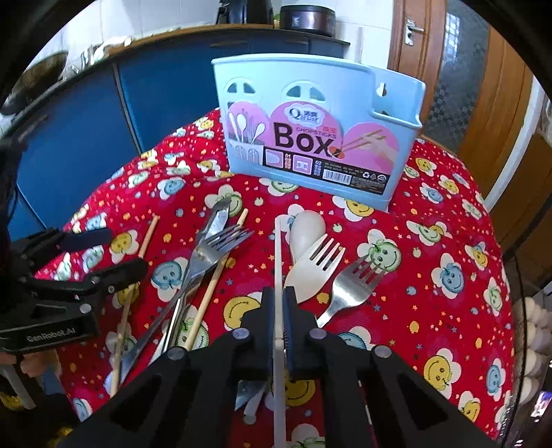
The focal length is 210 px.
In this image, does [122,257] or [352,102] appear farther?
[122,257]

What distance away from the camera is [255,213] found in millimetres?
186

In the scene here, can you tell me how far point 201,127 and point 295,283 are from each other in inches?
14.17

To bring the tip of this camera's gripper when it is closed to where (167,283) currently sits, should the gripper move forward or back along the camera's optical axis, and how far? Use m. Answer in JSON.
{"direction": "forward", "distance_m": 0.019}

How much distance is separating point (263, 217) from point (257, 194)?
26mm

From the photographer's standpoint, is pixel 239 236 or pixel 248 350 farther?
pixel 239 236

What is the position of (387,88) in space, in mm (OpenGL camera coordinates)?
(108, 147, -145)

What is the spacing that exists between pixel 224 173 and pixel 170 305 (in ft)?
0.53

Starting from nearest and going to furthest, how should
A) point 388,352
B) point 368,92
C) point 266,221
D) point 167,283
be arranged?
point 388,352 < point 368,92 < point 167,283 < point 266,221

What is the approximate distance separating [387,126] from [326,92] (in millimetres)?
53

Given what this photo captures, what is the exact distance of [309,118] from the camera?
0.15m

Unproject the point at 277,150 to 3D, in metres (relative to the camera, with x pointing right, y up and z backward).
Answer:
(0.000, 0.084, -0.187)

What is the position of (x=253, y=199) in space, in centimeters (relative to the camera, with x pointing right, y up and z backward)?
(-2.2, 3.7, -19.4)

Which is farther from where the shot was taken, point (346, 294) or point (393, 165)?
point (393, 165)

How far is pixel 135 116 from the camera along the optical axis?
0.41 m

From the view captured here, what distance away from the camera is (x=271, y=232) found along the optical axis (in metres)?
0.18

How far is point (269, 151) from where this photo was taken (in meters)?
0.19

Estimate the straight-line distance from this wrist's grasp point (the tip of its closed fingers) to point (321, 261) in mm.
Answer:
45

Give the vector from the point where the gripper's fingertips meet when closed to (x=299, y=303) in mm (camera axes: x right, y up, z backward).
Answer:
(14, -6, -8)

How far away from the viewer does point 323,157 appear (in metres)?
0.17

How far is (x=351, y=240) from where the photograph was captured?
0.557 feet

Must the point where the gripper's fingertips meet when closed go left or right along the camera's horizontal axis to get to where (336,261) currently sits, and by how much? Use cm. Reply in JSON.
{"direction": "right", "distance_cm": 4.3}

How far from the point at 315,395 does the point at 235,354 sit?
0.242ft

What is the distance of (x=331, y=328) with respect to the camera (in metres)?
0.13

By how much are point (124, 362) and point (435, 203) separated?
0.37 metres

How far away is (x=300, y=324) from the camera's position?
8.5cm

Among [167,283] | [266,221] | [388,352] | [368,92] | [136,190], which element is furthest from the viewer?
[136,190]
